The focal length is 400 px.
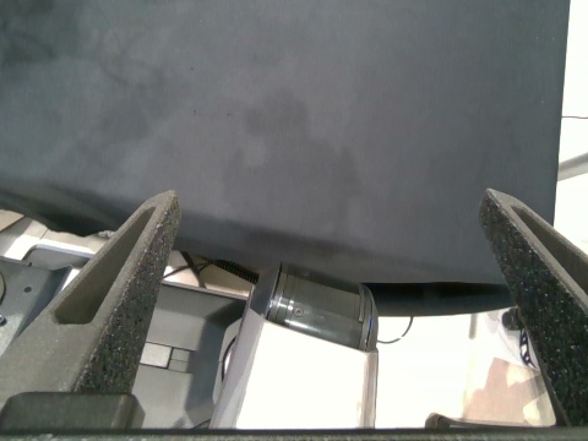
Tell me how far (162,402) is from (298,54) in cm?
35.6

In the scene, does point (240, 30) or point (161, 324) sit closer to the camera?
point (161, 324)

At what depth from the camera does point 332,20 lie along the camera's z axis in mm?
424

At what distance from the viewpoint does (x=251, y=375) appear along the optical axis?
0.224 m

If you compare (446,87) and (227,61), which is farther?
(446,87)

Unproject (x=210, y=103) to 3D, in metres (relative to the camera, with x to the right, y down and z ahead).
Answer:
(-0.082, -0.115, 0.390)

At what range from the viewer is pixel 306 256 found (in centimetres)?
41.5

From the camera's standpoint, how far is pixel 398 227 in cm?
40.2

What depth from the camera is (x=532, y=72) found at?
0.452 m

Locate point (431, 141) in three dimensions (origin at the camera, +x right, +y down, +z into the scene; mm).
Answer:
(146, -84, 421)

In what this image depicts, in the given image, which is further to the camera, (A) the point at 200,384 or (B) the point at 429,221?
(B) the point at 429,221

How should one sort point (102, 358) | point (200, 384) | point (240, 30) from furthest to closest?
point (240, 30) > point (200, 384) > point (102, 358)

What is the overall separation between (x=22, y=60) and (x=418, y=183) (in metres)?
0.401

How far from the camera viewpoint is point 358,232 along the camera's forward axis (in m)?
0.395

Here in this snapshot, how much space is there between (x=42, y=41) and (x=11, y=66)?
3.7 cm

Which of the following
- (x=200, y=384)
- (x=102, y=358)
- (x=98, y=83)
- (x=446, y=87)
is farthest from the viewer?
(x=446, y=87)

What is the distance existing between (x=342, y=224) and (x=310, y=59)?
176 mm

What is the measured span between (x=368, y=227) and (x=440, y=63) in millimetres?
204

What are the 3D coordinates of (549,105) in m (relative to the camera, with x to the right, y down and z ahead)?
(0.290, -0.130, 0.449)

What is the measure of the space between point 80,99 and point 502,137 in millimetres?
435

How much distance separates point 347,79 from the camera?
41.6cm

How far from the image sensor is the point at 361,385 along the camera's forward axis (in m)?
0.228

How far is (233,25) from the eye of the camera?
406mm
